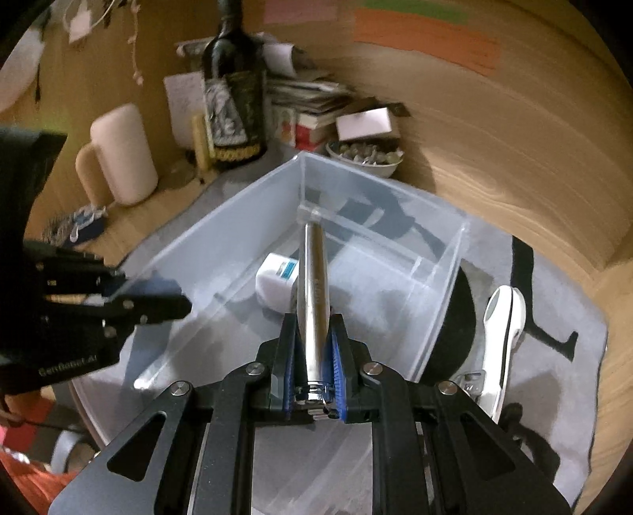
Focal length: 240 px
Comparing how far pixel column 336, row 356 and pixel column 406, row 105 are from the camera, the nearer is pixel column 336, row 356.
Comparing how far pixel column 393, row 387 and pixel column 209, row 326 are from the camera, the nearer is pixel column 393, row 387.
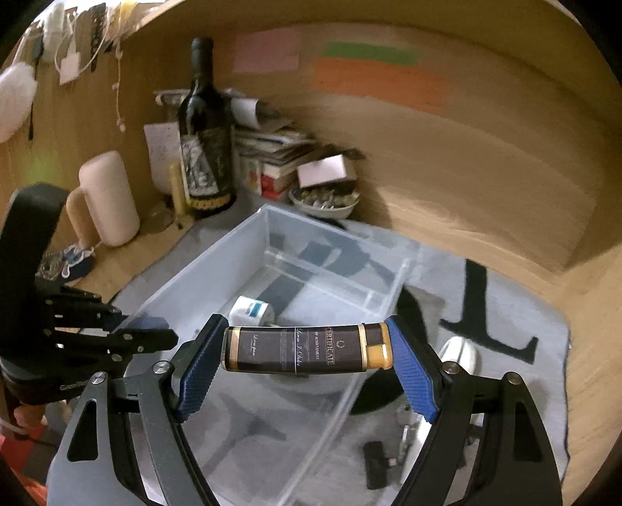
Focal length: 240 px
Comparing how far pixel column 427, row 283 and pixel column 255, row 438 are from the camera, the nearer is pixel column 255, row 438.
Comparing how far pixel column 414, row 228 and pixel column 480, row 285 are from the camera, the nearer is pixel column 480, row 285.
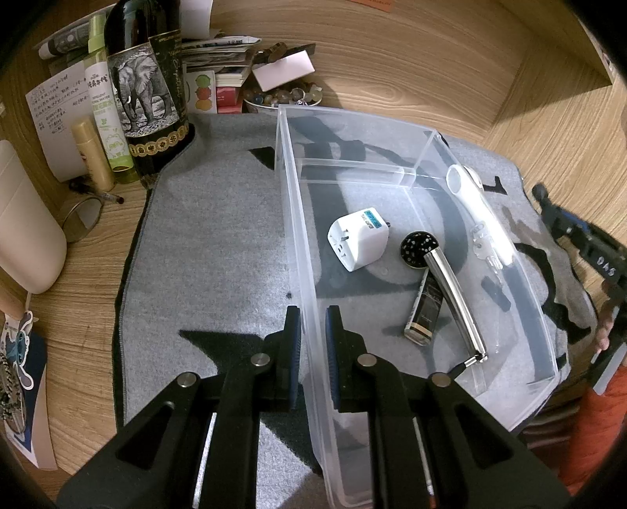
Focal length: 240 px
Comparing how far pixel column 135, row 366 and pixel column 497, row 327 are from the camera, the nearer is pixel column 135, row 366.
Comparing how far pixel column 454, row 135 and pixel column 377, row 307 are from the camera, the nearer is pixel column 377, row 307.
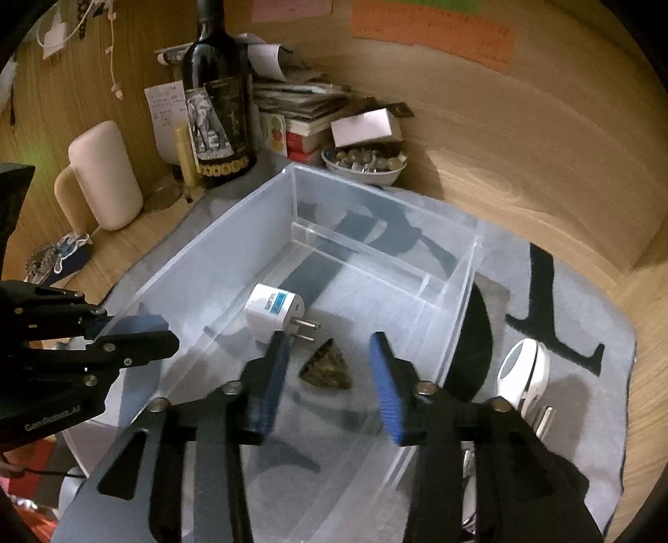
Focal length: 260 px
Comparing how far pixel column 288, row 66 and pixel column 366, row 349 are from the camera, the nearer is pixel column 366, row 349.
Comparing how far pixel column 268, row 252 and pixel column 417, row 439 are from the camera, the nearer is pixel column 417, row 439.
